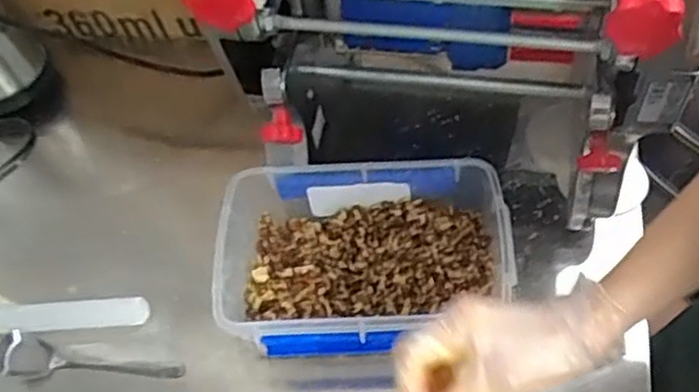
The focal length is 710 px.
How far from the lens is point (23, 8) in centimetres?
88.3

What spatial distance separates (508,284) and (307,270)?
197 mm

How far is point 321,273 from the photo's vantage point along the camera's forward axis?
68.2 cm

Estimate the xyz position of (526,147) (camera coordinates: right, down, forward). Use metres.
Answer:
(0.189, -0.050, 0.741)

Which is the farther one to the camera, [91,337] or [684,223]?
[91,337]

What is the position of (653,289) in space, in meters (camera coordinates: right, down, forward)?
(0.187, 0.057, 0.411)

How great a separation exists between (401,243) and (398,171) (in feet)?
0.225

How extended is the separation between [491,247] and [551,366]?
254 mm

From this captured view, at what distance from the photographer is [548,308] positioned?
413 mm

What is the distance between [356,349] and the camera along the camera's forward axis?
605 mm

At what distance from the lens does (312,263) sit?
0.690 m

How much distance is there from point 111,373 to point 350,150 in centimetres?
32.1

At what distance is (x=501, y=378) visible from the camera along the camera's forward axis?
0.404 m

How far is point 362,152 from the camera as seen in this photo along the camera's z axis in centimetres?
77.4

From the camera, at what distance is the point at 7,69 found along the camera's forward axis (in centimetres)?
82.1

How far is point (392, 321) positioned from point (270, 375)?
0.505ft

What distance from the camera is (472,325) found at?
1.354 feet

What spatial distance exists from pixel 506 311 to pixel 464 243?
25.1cm

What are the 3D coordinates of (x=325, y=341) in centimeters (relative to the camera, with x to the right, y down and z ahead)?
(-1.9, 12.4, 59.2)
